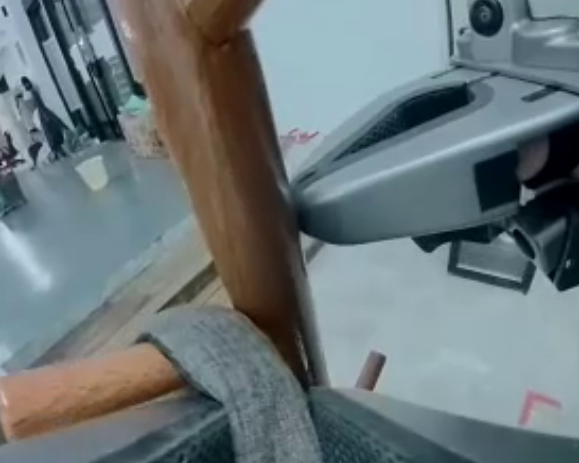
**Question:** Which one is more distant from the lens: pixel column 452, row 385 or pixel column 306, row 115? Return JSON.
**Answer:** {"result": "pixel column 306, row 115"}

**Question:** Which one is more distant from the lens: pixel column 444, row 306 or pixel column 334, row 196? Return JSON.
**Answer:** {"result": "pixel column 444, row 306"}

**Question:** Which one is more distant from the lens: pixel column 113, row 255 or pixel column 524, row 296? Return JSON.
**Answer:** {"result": "pixel column 113, row 255"}

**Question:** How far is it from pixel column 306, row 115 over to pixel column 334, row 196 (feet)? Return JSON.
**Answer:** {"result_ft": 6.7}

